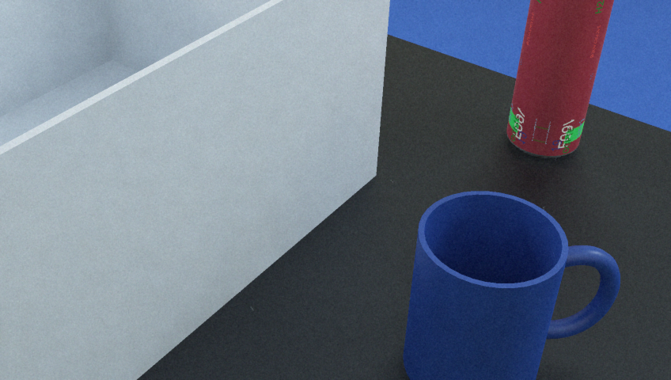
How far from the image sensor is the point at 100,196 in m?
0.389

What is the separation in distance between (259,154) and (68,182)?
13.4 centimetres

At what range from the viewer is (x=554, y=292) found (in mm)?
424

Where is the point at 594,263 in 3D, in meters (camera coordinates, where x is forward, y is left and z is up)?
(0.444, -0.129, -0.036)

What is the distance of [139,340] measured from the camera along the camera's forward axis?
1.496ft

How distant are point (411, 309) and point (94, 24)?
1.257ft

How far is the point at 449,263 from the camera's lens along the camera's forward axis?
48.3 centimetres

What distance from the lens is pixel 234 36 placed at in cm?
42.5

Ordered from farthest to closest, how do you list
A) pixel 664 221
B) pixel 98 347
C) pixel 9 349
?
pixel 664 221, pixel 98 347, pixel 9 349

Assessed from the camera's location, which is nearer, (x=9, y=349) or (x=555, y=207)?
(x=9, y=349)

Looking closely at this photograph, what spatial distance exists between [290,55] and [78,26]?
280 mm

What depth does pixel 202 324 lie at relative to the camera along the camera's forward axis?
50.0 cm

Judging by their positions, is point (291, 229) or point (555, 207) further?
point (555, 207)

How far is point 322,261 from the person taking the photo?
0.546 meters

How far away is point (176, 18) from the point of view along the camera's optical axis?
0.655 metres

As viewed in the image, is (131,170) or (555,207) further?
(555,207)

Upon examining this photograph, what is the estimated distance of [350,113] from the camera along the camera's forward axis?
0.552 m

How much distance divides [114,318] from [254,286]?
4.41 inches

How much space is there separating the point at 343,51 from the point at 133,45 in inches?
9.81

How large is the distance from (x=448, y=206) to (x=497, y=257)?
0.048 metres

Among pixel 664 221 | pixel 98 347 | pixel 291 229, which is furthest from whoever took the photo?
pixel 664 221

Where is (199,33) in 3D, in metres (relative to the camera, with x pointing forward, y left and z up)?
(0.649, 0.099, 0.114)

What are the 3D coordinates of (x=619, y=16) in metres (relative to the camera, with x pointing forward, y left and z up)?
(2.317, -0.740, 0.452)
